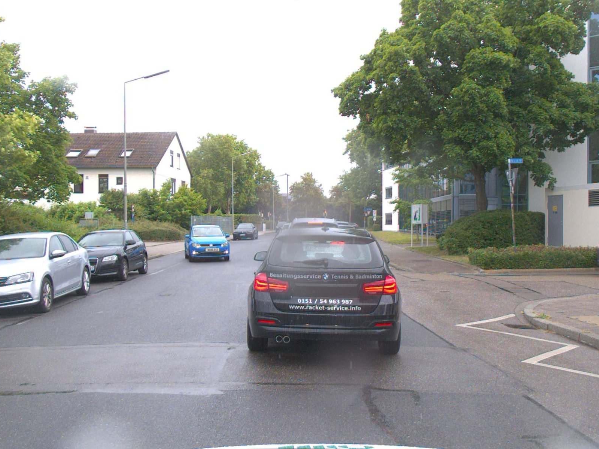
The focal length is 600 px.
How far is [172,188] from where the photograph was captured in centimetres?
5373

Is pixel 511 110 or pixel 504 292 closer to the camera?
pixel 504 292

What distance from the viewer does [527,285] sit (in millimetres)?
15403

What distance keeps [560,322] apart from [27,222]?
82.8ft

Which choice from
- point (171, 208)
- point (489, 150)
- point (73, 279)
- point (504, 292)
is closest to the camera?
point (73, 279)

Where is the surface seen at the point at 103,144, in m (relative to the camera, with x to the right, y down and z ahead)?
(-19.81, -7.68, 60.69)

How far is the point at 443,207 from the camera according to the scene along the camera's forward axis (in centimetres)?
4539

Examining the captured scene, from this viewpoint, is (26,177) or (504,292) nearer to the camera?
(504,292)

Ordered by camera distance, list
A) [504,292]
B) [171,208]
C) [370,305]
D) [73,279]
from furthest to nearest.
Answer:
[171,208]
[504,292]
[73,279]
[370,305]

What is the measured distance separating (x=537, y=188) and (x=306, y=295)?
27913 millimetres

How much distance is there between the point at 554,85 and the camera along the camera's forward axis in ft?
87.1

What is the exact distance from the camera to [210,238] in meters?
25.0

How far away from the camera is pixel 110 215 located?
158ft

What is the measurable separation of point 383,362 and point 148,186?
52.5 meters

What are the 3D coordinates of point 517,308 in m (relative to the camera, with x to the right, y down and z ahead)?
(4.25, 1.56, 11.83)

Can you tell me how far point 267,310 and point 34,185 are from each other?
84.0 feet

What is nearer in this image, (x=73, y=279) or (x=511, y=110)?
(x=73, y=279)

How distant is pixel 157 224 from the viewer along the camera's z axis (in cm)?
4578

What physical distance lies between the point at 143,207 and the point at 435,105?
32479mm

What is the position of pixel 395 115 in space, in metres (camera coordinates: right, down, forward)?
(4.55, -4.95, 28.82)

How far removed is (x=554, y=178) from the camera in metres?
26.8

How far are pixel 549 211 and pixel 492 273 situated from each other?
28.6 feet

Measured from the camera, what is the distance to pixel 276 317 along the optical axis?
20.4 ft
